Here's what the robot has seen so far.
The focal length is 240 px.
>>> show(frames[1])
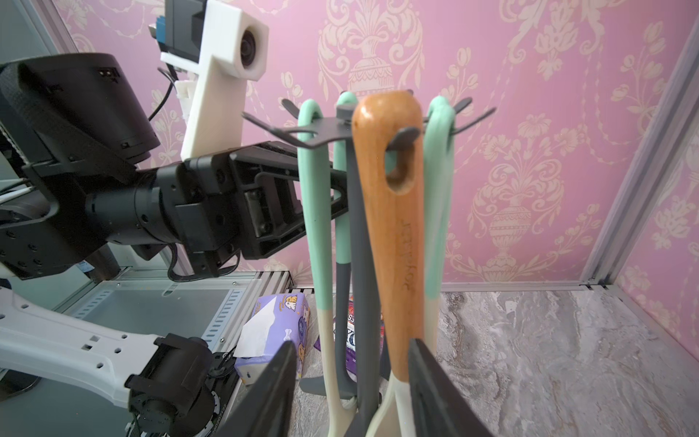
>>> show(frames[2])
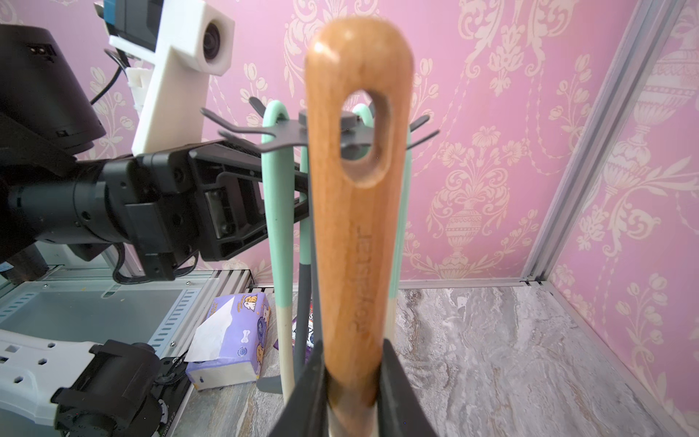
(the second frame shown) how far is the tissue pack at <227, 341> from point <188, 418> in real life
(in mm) 106 millimetres
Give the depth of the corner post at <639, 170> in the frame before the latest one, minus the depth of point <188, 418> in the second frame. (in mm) 68 millimetres
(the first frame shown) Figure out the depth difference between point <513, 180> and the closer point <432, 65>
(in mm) 77 millimetres
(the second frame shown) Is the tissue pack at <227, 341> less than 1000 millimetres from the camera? Yes
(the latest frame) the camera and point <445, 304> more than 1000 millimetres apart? No
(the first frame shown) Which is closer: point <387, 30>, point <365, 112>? Point <365, 112>
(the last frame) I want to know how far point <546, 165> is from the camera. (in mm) 496 millimetres
